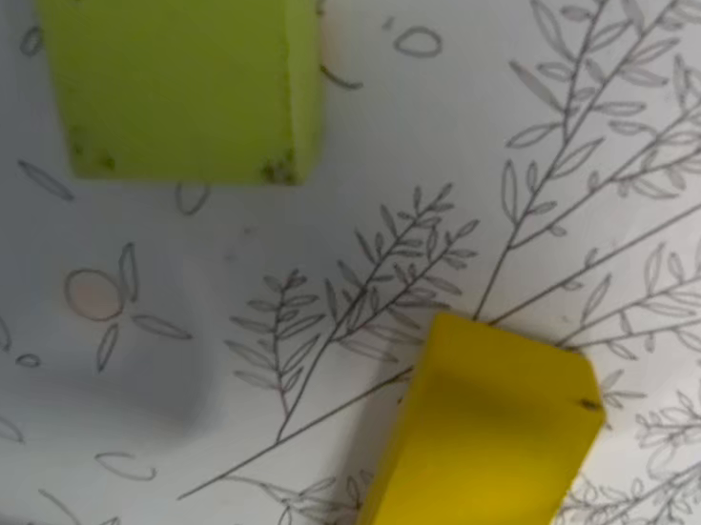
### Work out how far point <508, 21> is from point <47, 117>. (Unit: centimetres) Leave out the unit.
6.7

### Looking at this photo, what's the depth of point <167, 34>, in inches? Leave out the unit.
3.0

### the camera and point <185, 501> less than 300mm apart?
Yes

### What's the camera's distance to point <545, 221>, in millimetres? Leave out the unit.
94

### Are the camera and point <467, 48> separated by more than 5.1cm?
Yes

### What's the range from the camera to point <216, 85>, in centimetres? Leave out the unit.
7.7

